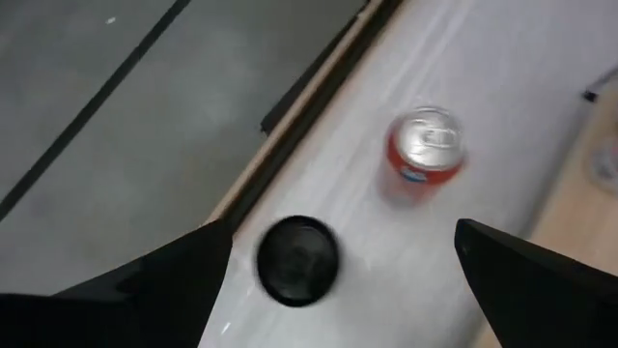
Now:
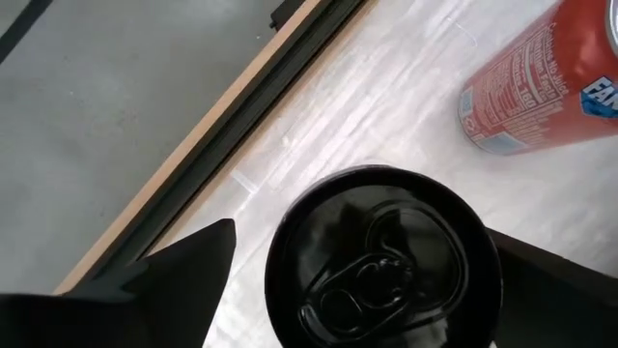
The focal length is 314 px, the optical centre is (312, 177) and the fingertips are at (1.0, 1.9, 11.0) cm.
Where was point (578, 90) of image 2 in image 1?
[399, 171]
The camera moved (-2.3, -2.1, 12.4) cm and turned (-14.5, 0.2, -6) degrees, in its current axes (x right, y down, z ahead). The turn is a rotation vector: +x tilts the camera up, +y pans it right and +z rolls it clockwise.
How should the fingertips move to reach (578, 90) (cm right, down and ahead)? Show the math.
In image 1: (399, 171)
Lens distortion: small
With the camera's turn undone = (399, 171) rotated by (14.5, -0.2, 6) degrees = (405, 99)
Disparity in x = 405 - 578 = -173 px
Pixels from centre = 405 - 312 = 93 px
Depth = (focal length * move right - pixels from centre * move ahead) / disparity = (314 * (-2.3) - 93 * 12.4) / (-173) = (-722.2 - 1153.2) / (-173) = -1875.4 / (-173) = 10.8 cm
Right of the camera: about 9.3 cm
Down from the camera: about -3.0 cm
Offset = (right, down, depth) - fingertips = (9.3, -3.0, 10.8) - (1.0, 1.9, 11.0) = (8.3, -4.9, -0.2) cm
Between the fingers? no
